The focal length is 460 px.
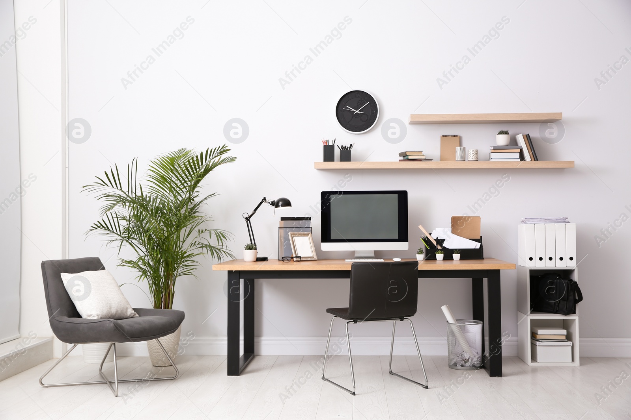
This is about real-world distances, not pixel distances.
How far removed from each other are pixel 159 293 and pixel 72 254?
3.13 feet

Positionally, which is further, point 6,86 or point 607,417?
point 6,86

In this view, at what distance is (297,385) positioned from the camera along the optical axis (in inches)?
109

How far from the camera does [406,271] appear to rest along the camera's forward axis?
2639 millimetres

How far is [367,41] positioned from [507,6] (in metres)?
1.11

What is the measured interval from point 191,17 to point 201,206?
4.94 ft

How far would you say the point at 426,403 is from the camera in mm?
2436

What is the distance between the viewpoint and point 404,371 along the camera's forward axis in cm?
302

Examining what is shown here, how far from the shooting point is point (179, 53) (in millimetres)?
3623

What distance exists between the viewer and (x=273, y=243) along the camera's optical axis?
354cm

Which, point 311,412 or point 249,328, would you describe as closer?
point 311,412

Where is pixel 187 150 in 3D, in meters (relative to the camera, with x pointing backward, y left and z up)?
(-3.59, 1.01, 0.47)

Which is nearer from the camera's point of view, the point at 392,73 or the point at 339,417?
the point at 339,417

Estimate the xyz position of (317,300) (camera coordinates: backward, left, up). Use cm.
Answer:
(-352, -2, -70)

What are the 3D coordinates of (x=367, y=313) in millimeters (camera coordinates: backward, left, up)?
(-2598, -298, -590)

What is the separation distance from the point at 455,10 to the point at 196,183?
7.82 ft

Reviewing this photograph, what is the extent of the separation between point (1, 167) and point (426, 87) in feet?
10.4

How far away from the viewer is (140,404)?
2451 mm

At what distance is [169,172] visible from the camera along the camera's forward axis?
3.25 m

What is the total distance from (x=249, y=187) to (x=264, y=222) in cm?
30

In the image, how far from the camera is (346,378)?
290 centimetres
